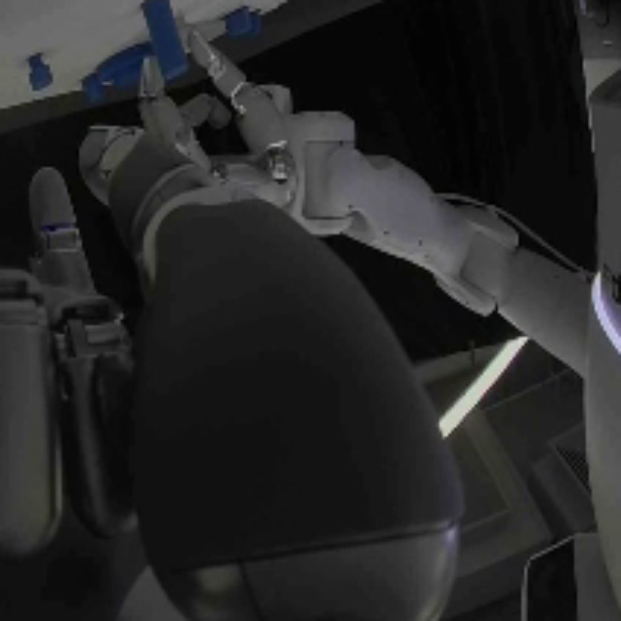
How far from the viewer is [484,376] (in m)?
1.975

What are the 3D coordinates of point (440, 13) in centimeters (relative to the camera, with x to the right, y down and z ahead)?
(54.6, -82.0, 131.4)

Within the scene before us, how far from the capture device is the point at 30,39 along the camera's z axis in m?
0.130

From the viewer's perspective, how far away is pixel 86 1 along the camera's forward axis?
0.428 ft

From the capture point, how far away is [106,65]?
0.936 feet

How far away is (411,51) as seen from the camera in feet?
4.314

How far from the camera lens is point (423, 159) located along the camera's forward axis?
1.366m

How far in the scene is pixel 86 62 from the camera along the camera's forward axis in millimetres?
241

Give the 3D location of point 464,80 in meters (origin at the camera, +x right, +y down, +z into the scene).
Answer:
(0.618, -0.637, 1.388)

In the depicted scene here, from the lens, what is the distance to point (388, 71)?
126.1 cm

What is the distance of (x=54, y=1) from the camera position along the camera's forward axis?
0.373 feet
